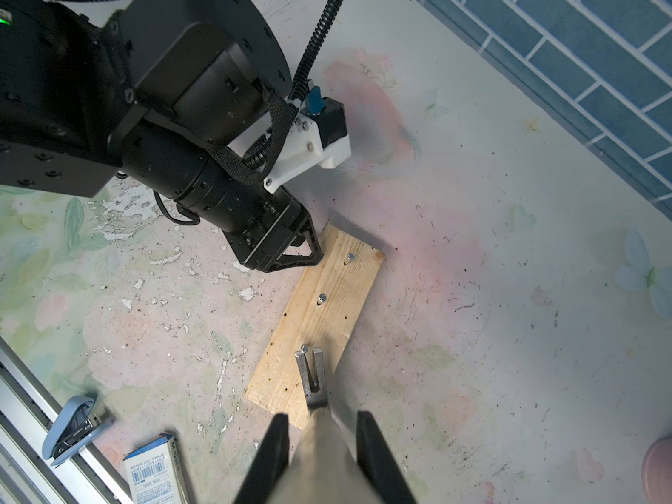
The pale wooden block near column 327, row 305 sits 32.4 centimetres from the camera.
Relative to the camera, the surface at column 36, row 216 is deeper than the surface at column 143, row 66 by 21.3 centimetres.
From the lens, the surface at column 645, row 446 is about 38.0 centimetres away.
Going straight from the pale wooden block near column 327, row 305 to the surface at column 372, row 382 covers 11.1 centimetres.
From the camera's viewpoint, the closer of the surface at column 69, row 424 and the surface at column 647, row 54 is the surface at column 69, row 424.
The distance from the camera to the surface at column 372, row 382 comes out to 35.1 centimetres.
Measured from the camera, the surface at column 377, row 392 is 35.0 centimetres away.
